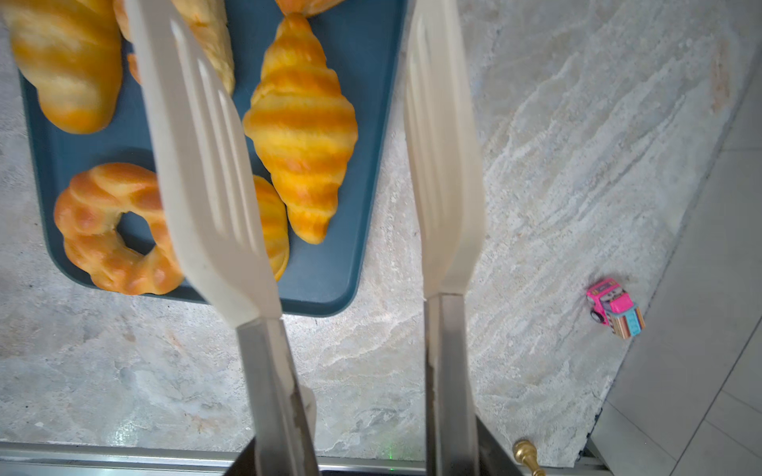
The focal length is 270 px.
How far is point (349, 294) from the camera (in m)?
0.265
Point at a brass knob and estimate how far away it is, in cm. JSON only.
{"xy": [525, 452], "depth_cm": 33.6}
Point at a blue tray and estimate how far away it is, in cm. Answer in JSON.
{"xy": [358, 30], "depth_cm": 20.9}
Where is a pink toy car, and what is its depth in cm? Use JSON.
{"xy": [615, 311], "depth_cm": 26.9}
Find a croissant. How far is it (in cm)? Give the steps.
Location: (300, 124)
Edges: (256, 152), (351, 105)
Size in the image = √((351 − 256)² + (152 − 105)²) = 106 px
Real size ≈ 7.7 cm
Distance = focal length × real size ÷ size in the image = 270 × 7.7 ÷ 106 = 19.6 cm
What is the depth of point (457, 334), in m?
0.068
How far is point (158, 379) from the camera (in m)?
0.285
